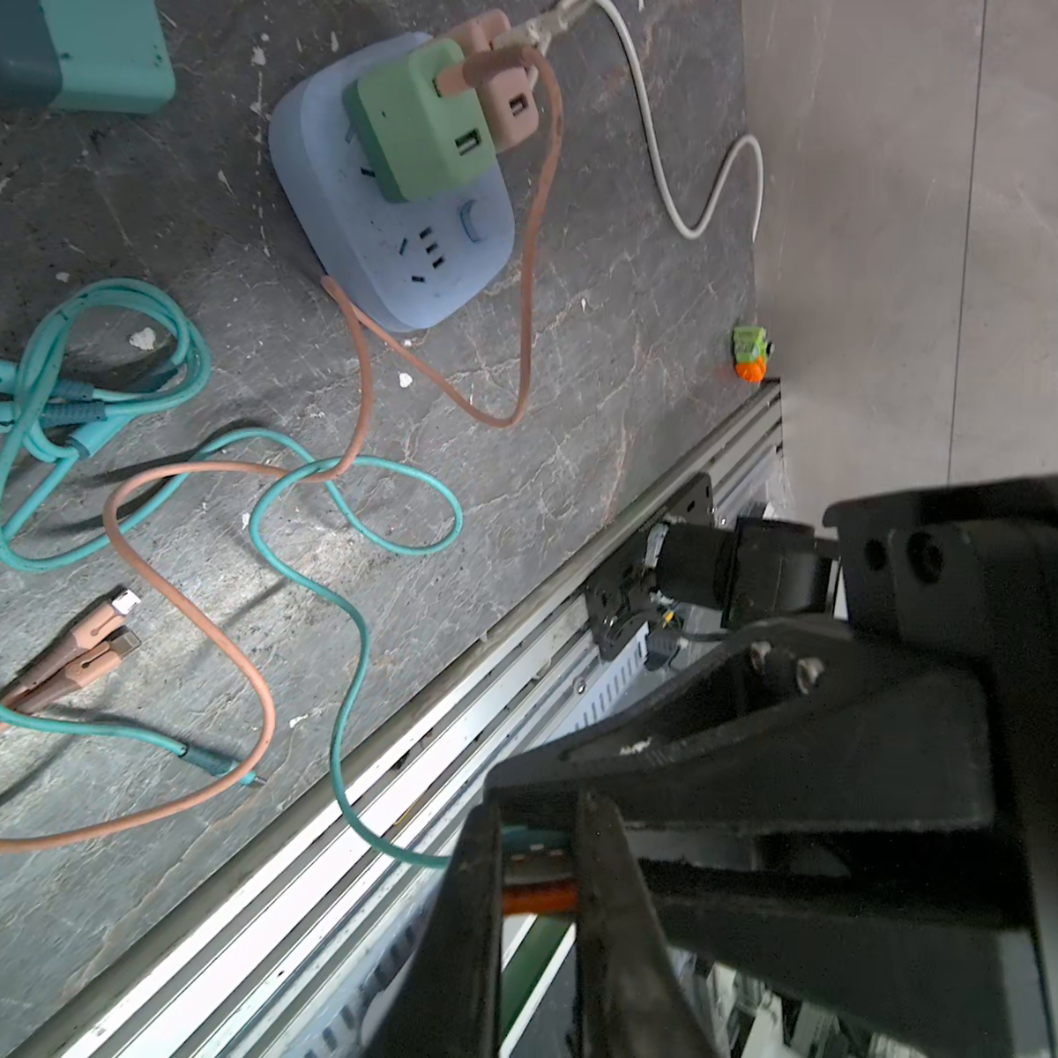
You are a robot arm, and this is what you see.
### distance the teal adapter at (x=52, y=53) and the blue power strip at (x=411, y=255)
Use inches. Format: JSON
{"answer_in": 4.8}

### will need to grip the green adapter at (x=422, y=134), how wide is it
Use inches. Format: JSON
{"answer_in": 1.9}

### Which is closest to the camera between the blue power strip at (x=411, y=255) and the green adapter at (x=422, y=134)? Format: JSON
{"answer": "green adapter"}

